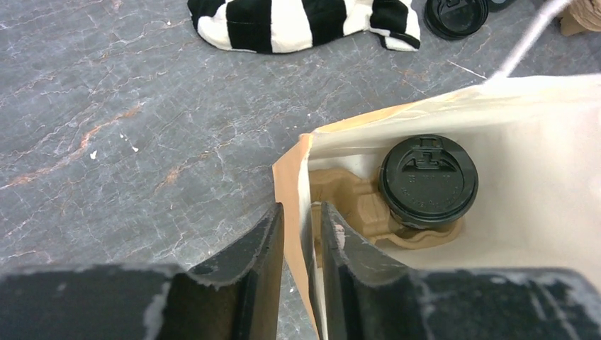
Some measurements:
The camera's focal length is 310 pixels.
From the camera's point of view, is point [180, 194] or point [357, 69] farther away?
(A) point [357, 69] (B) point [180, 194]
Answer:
A
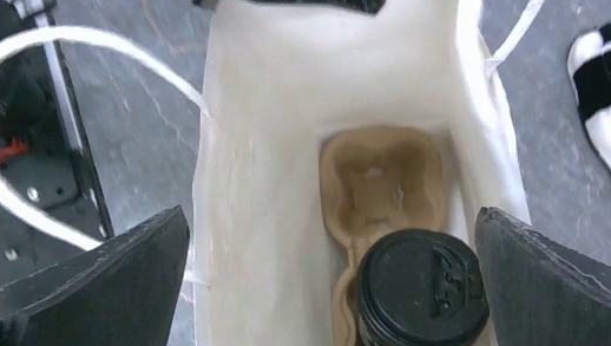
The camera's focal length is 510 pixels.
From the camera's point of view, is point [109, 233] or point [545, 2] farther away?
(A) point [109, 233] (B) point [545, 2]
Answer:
B
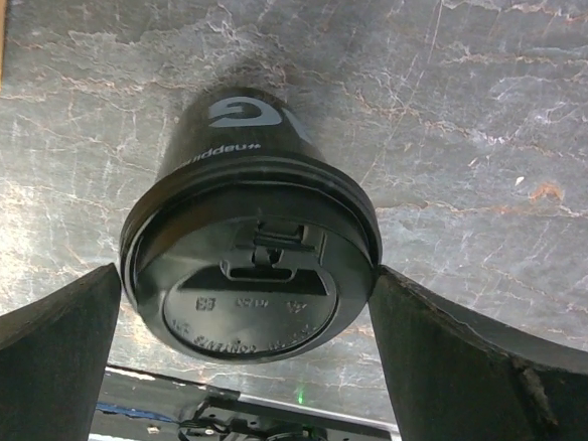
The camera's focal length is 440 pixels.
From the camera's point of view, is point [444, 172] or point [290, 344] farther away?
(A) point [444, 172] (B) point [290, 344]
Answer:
A
